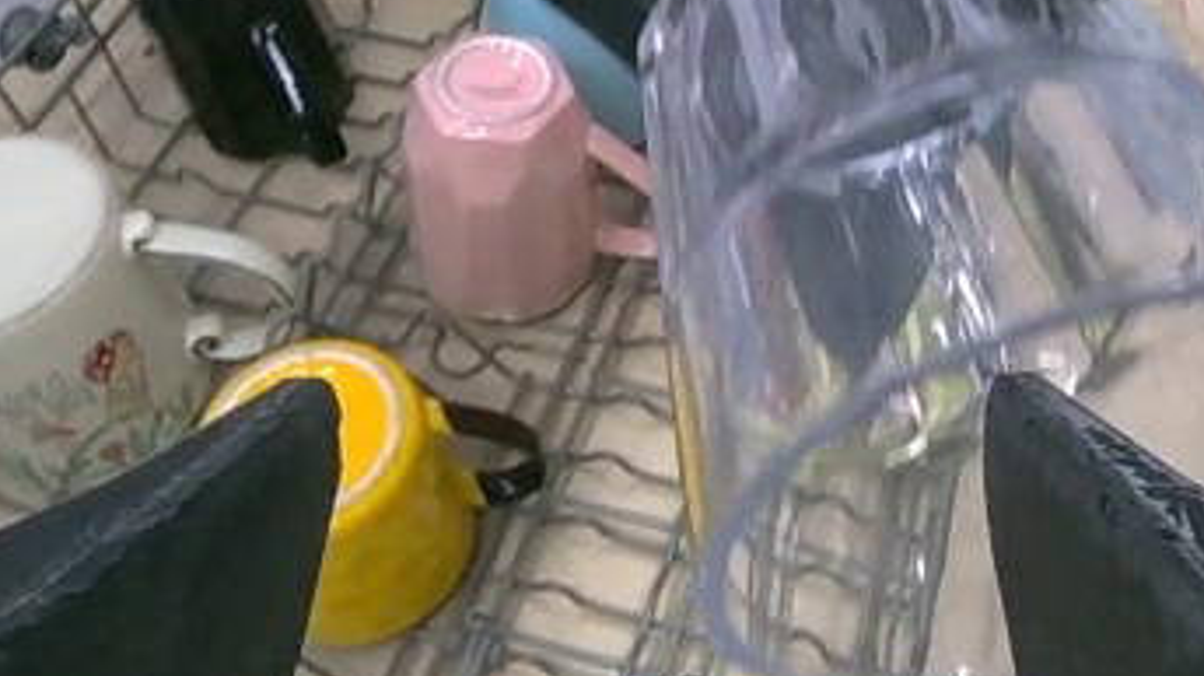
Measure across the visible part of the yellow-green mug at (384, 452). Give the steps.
Physical size ≈ 11.2 cm
Opposite edges: (334, 340), (451, 598)
Apparent size = √((451 − 334)² + (598 − 340)²) = 283 px
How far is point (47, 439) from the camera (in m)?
0.529
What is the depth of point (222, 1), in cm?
60.1
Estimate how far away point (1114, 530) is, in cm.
9.9
